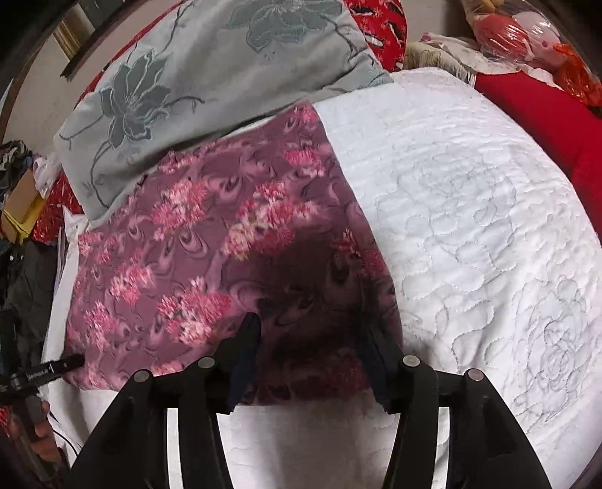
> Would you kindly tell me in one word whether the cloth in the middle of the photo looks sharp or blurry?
Sharp
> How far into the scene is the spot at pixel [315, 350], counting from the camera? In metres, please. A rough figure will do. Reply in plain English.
I'd say 0.12 metres.
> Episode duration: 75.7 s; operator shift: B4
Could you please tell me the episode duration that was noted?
75.7 s
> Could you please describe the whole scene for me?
A piece of floral fabric is spread out on a bed with a white quilted cover, next to a pillow decorated with flowers. Black gripper fingers reach in from the bottom of the view, and assorted fabrics and other items sit around the edges.
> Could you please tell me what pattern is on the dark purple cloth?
It has clusters of pink flowers over a swirling purple background.
